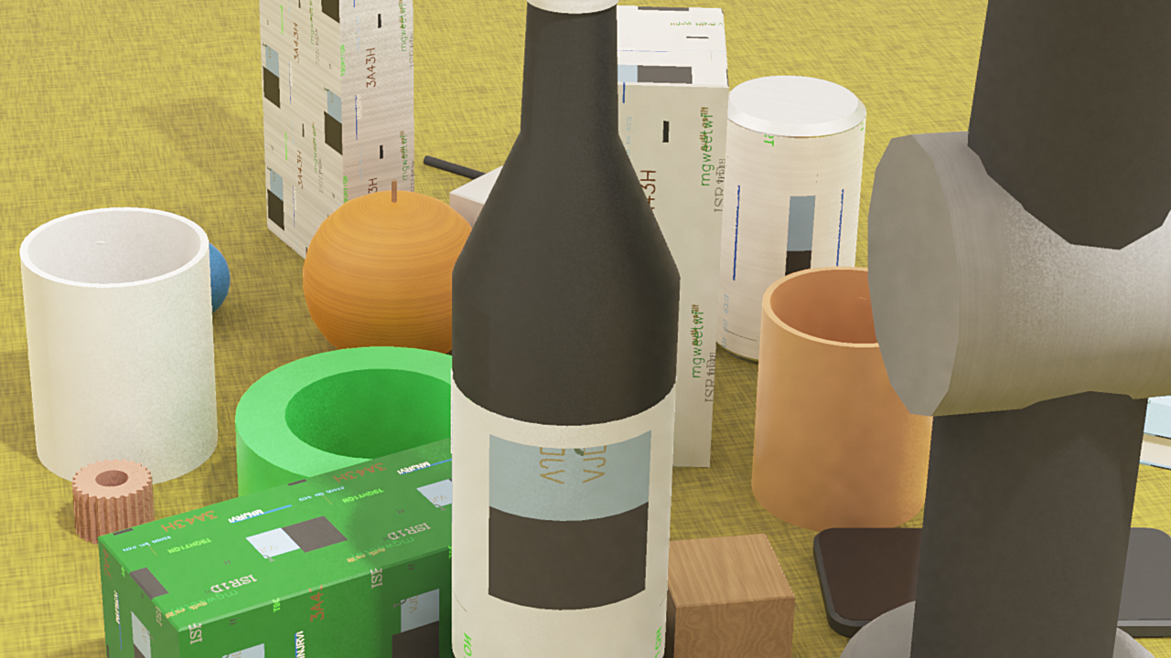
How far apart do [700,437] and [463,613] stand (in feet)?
0.776

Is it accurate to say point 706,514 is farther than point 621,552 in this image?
Yes

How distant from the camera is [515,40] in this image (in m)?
1.578

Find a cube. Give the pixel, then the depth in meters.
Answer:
(727, 599), 0.953 meters

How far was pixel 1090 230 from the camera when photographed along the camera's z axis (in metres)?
0.806

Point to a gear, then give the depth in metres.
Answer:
[112, 498], 1.051 metres

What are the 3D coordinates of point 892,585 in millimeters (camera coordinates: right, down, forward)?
(121, 101, 1032)

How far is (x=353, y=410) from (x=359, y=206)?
4.52 inches

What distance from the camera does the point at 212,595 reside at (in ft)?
2.987

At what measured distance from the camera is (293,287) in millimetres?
1273

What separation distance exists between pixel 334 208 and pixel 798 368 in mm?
297

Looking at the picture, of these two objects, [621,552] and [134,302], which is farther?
[134,302]

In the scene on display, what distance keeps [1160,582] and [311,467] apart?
339 mm

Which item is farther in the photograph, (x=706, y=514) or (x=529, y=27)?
(x=706, y=514)

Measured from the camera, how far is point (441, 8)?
1624 mm

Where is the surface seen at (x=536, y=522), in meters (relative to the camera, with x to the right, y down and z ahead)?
(-0.016, 0.064, 0.868)

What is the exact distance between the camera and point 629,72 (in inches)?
41.54

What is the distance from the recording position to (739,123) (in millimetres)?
1163

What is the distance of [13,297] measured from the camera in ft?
4.123
